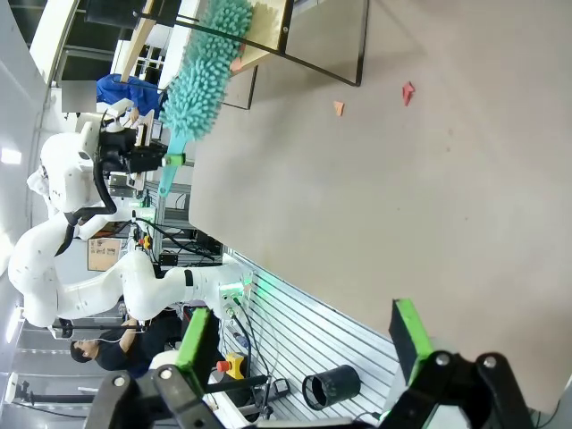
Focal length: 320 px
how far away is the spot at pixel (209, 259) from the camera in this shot 262.4cm
